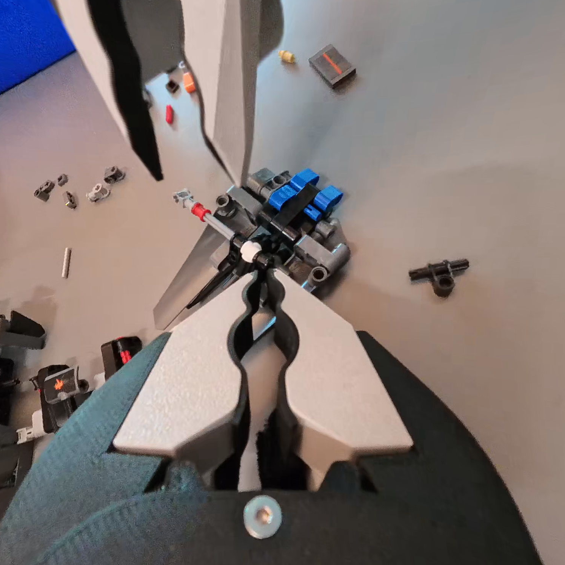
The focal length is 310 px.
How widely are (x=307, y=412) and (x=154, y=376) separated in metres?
0.040

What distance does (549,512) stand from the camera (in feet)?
0.350

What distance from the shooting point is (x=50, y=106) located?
0.303 meters

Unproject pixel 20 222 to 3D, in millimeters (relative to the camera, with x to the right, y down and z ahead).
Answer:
(-228, -51, 257)

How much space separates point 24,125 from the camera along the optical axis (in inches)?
12.08

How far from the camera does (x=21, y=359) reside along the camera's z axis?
203 millimetres

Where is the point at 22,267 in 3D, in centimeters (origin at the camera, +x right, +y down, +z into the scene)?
(-21.1, -1.1, 23.6)

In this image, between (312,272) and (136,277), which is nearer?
(312,272)

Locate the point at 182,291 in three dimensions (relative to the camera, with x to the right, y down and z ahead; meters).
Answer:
(-0.059, 0.006, 0.176)

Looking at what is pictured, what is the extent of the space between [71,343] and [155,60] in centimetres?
17.3

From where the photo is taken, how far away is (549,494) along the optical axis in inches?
4.27

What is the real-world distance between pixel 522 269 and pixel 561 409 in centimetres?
5.7

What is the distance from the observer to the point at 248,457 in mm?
140

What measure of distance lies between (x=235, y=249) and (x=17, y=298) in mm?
197

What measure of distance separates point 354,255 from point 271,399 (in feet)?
0.274

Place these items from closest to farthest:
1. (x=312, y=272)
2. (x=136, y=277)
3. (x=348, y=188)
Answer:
(x=312, y=272) < (x=348, y=188) < (x=136, y=277)

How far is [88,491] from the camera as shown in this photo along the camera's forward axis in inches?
2.01

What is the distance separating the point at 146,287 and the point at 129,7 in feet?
0.440

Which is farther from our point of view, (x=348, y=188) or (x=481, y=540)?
(x=348, y=188)

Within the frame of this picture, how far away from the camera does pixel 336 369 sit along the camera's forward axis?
81 millimetres

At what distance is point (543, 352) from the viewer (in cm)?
12.4

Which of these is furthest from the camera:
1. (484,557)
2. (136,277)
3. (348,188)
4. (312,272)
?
(136,277)
